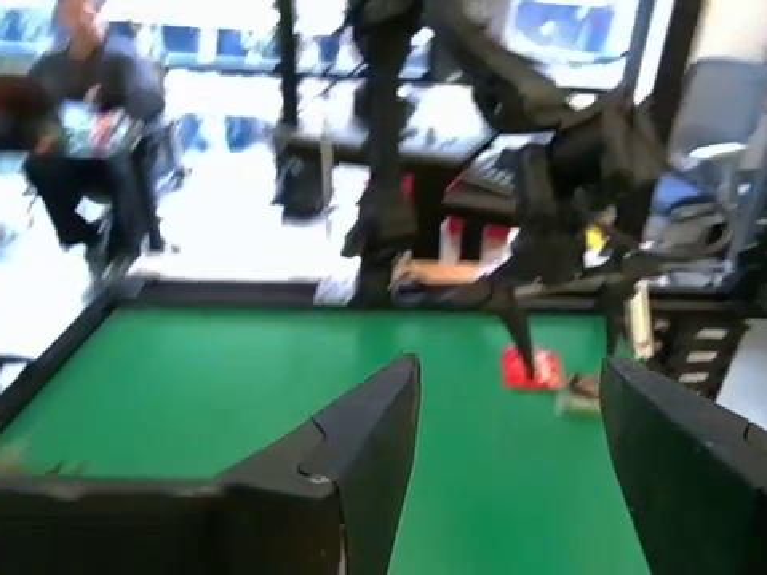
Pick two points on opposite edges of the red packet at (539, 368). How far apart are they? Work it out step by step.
True size: about 7.3 cm
Endpoints: (502, 368), (560, 368)
Apparent size = 560 - 502 = 58 px
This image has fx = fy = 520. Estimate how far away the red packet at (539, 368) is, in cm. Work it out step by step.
Depth = focal length * true size / apparent size = 520 * 7.3 / 58 = 65.4 cm
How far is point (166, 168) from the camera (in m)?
2.205
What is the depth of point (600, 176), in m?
0.411
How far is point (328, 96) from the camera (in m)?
1.137
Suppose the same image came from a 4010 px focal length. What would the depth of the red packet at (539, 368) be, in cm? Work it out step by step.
Depth = focal length * true size / apparent size = 4010 * 7.3 / 58 = 504.7 cm
